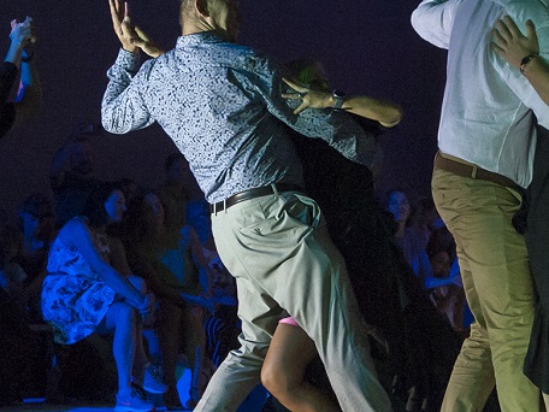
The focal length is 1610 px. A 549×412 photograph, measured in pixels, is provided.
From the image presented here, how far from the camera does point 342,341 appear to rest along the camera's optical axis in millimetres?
4726

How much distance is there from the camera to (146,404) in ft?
29.7

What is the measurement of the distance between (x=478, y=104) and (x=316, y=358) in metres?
1.62

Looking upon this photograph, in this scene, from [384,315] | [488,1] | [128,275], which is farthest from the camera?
[128,275]

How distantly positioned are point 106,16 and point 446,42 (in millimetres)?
9994

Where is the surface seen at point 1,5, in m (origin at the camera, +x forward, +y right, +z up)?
(13.38, -2.27, 1.67)

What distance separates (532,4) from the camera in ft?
13.6

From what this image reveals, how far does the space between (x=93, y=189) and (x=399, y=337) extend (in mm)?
4416

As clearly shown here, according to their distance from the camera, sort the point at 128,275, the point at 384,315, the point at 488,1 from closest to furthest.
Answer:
the point at 488,1
the point at 384,315
the point at 128,275

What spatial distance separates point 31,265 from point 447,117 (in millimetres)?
5892

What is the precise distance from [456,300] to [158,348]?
7.56 feet

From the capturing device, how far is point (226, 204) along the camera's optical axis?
4.84m

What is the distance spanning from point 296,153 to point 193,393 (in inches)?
192

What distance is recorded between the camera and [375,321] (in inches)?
221

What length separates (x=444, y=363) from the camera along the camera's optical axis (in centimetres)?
601

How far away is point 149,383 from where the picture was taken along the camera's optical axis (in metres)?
9.54

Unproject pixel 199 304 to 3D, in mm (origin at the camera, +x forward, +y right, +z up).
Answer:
(9891, -463, -603)

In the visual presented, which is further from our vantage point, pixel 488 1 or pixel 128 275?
pixel 128 275

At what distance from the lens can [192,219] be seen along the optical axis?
10.6 meters

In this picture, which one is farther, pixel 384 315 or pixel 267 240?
pixel 384 315

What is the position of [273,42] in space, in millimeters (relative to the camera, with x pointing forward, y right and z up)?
(15329, -6, 1555)

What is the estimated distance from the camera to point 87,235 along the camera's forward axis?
364 inches
